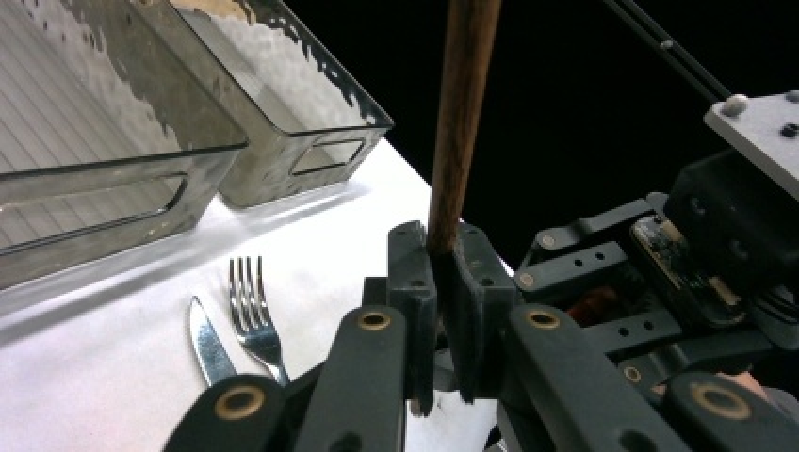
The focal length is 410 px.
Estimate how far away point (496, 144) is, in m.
1.05
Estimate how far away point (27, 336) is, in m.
0.17
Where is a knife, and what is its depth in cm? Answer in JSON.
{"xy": [217, 368], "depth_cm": 20.9}
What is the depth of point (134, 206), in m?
0.24
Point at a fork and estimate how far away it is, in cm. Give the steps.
Location: (257, 334)
Edge pixels: (236, 328), (271, 319)
Size in pixels = √((271 - 236)² + (328 - 319)²) = 36 px
True size ≈ 2.1 cm
Distance from the camera = focal length × true size / size in pixels = 410 × 2.1 / 36 = 23.9 cm
